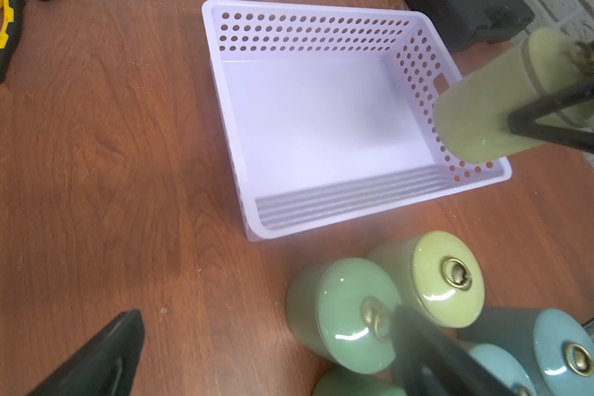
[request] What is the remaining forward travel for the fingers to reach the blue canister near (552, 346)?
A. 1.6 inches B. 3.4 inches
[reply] B.
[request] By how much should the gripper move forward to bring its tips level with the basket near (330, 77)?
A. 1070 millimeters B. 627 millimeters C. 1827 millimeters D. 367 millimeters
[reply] D.
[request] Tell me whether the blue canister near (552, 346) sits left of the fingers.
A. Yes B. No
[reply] B.
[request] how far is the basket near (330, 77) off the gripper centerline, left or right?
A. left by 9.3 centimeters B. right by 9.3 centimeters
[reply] B.
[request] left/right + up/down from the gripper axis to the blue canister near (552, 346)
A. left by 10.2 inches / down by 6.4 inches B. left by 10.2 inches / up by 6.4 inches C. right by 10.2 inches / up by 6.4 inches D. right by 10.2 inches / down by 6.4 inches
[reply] D.
